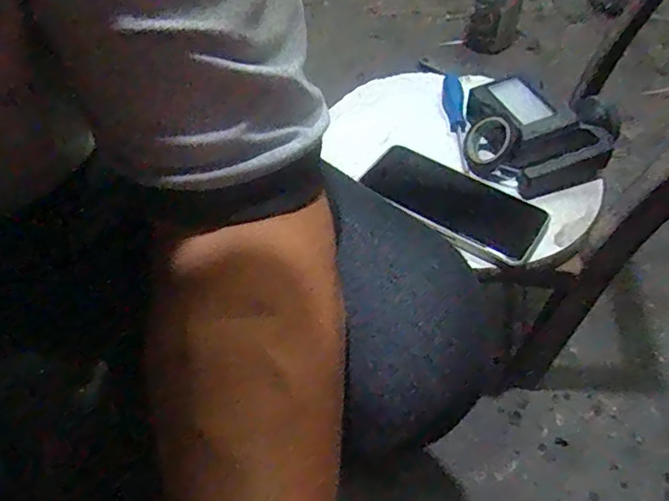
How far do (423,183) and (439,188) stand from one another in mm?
20

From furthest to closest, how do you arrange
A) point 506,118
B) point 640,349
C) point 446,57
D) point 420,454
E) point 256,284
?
point 446,57 → point 640,349 → point 420,454 → point 506,118 → point 256,284

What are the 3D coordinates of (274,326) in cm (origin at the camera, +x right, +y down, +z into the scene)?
(-2.3, 2.8, 21.1)

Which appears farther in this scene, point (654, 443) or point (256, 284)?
point (654, 443)

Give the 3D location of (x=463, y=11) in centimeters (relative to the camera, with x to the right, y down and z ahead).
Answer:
(27.2, -50.5, 117.0)

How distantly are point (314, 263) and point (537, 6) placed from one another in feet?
4.173

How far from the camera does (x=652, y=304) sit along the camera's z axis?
2.386 ft

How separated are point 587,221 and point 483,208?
9.4 cm

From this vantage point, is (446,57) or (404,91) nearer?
(404,91)

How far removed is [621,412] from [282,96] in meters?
0.608

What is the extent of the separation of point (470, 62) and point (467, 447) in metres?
0.745

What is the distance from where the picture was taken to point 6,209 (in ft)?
0.860

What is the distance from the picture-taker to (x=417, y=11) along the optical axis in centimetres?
113.8

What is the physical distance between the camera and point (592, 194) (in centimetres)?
53.4

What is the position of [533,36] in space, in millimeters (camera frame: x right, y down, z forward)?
(397, -427, 1104)

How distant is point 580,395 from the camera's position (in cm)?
65.6

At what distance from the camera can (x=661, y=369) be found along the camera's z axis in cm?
67.0

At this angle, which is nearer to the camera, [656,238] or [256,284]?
[256,284]

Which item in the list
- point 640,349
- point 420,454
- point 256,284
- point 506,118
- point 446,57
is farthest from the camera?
point 446,57

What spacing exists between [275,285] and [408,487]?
457 mm

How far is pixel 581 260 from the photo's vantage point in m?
0.499

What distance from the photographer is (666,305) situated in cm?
72.4

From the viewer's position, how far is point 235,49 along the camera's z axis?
178 millimetres
